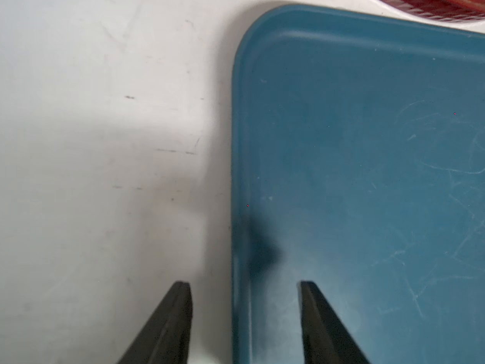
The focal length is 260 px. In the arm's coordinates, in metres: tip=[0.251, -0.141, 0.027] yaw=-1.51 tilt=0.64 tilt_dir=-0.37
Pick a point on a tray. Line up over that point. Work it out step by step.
Tray: pixel (423, 145)
Going straight down, the gripper lands at: (239, 279)
Gap right in the picture ≈ 0.099 m
Gap up in the picture ≈ 0.053 m
Picture right, in the arm's axes = (cos(yaw), sin(yaw)) = (cos(-1.51), sin(-1.51)) = (0.061, -0.998)
Picture up, in the arm's axes = (-sin(yaw), cos(yaw)) = (0.998, 0.061)
Move = gap right · picture right + gap up · picture up = 0.099 · (0.061, -0.998) + 0.053 · (0.998, 0.061) = (0.059, -0.096) m
Target = tip + move = (0.251, -0.141) + (0.059, -0.096) = (0.310, -0.237) m
Length of the move = √(0.059² + (-0.096)²) = 0.113 m
Lined up before the move (within 0.02 m)? 0.113 ≥ 0.02, so no
